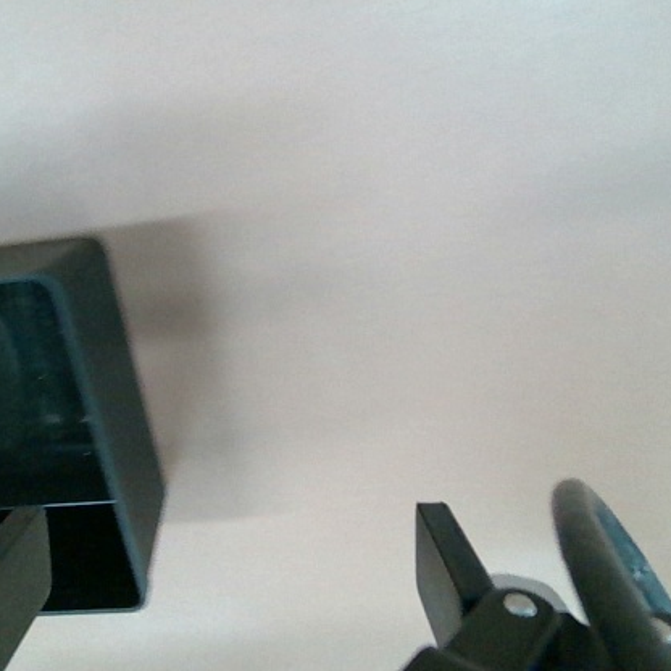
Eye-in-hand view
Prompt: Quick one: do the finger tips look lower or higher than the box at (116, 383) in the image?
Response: lower

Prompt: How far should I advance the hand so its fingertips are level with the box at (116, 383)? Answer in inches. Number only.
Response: 9

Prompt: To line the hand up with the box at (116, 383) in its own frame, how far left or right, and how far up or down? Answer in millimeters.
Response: 87 to the left and 29 down

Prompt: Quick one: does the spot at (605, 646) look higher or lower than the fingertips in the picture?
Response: lower

